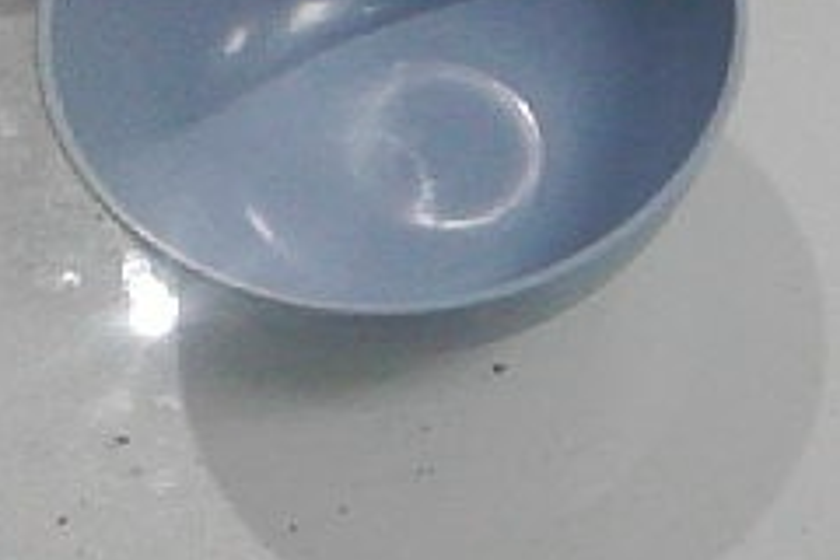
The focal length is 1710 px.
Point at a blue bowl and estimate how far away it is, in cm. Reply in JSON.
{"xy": [393, 15], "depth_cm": 38.5}
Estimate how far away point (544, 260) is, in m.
0.360
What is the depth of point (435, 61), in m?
0.384
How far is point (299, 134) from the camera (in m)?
0.374
